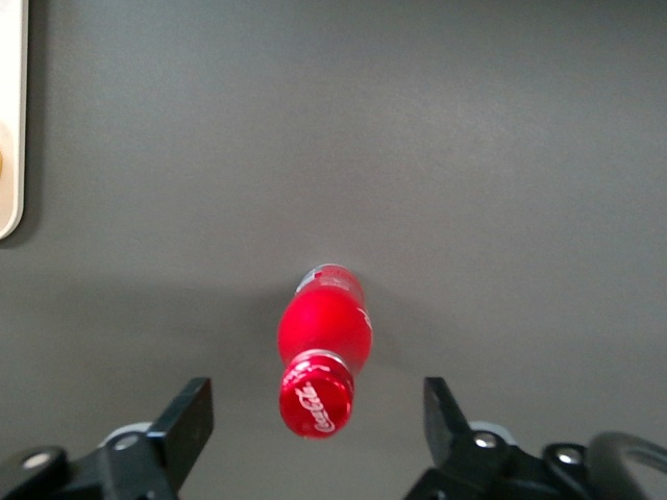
### Estimate depth: the spot at pixel column 598, row 103. Measure in cm.
30.6

### The spot at pixel column 306, row 377 to the spot at pixel column 598, row 103, how far? Measure in cm.
31.1

### How far is it from the spot at pixel column 642, row 338 over to the spot at pixel column 99, row 455? Measure in cm.
38.1

### In terms of distance from the camera, by what margin does the spot at pixel column 152, row 252 exceed the spot at pixel column 99, row 455? Measure in cm.
22.0

### Is the spot at pixel column 642, row 338 or is the spot at pixel column 306, row 377 the farther one from the camera?
spot at pixel column 642, row 338

